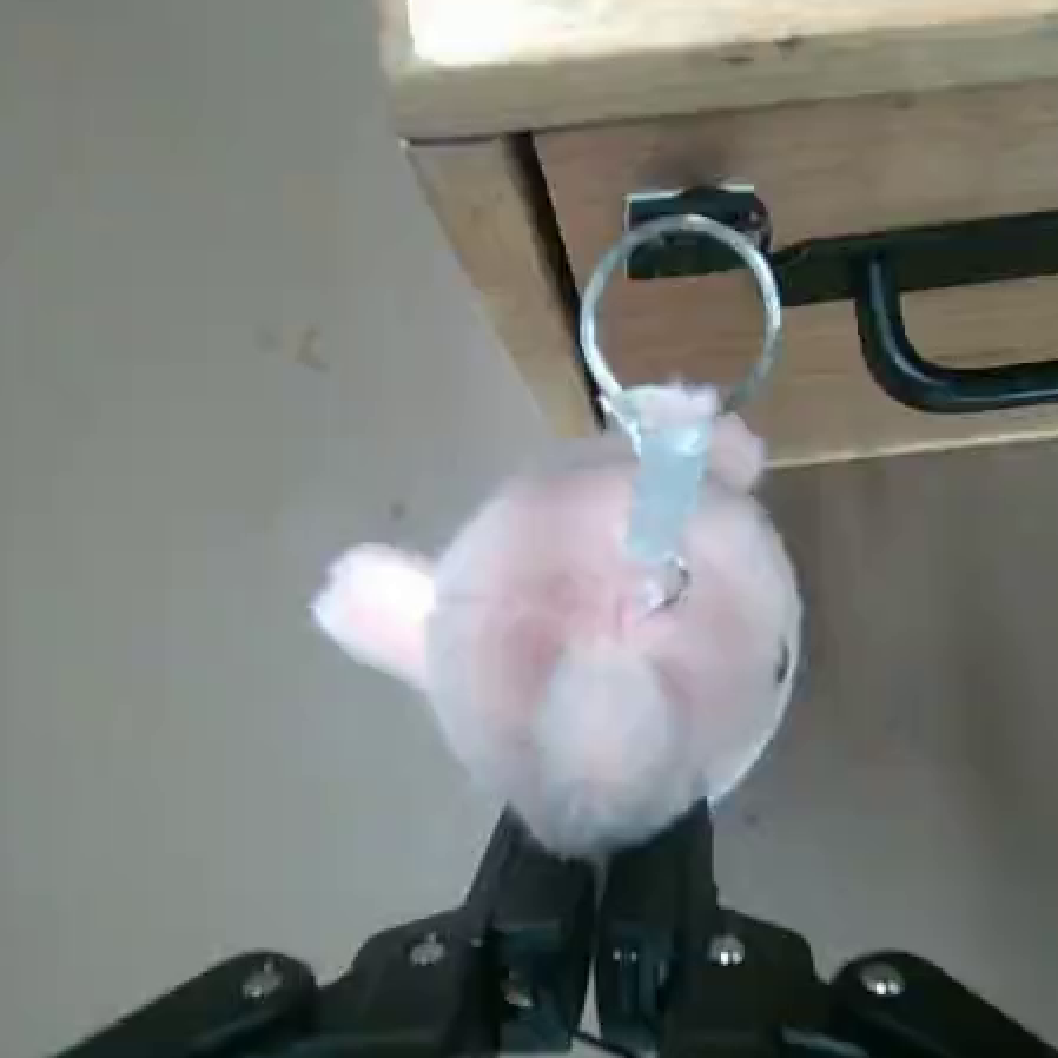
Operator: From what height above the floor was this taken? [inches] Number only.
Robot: 17.0
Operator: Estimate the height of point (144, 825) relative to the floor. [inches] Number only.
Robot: 0.0
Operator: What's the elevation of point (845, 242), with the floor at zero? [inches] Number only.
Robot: 10.1
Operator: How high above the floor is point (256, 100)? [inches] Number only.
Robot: 0.0
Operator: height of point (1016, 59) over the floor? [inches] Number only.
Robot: 12.5
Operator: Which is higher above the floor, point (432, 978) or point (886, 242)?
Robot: point (432, 978)
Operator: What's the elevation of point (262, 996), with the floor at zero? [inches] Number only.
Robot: 13.2
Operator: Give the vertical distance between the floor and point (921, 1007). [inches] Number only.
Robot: 13.2
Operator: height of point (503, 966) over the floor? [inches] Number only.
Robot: 12.5
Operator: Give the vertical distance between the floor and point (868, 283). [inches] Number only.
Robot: 9.8
